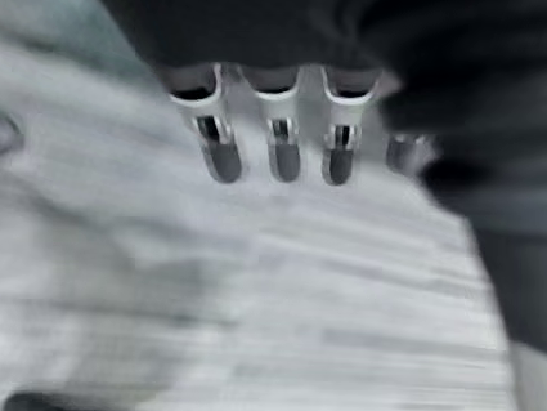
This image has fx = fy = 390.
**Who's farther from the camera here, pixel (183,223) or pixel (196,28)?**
pixel (183,223)

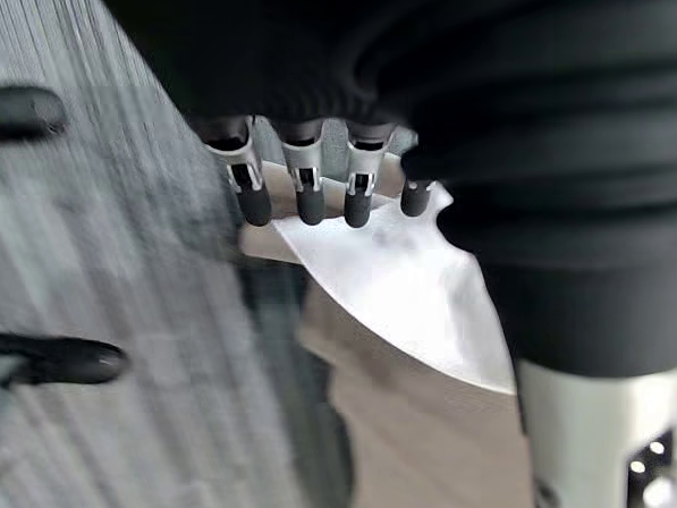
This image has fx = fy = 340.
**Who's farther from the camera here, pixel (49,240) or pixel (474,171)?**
pixel (49,240)

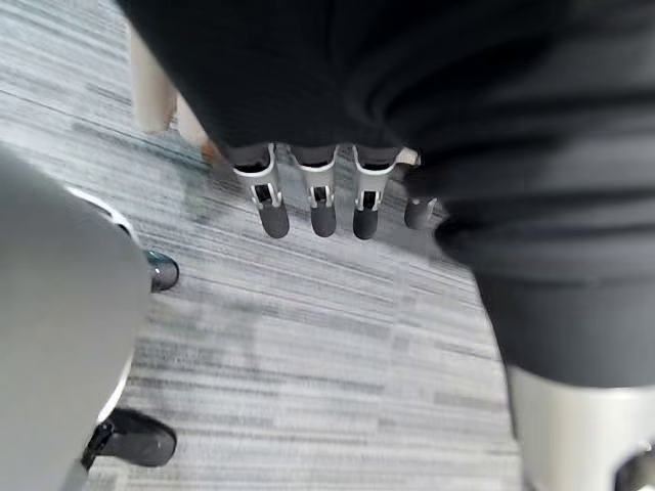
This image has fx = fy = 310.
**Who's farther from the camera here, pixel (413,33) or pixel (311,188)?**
pixel (311,188)

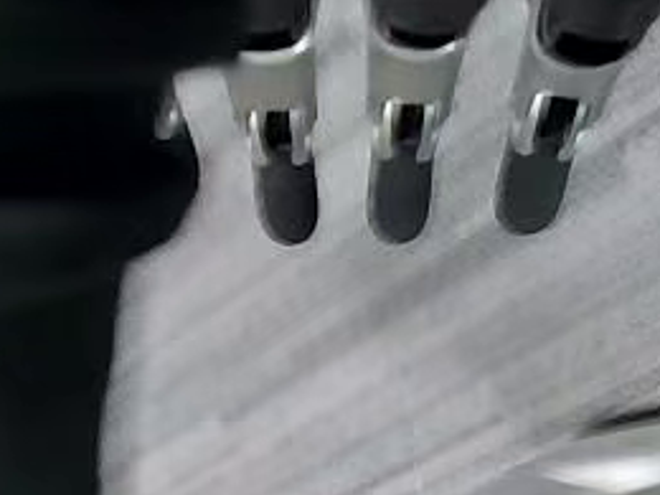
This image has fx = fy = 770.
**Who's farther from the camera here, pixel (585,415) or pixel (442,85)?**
pixel (585,415)

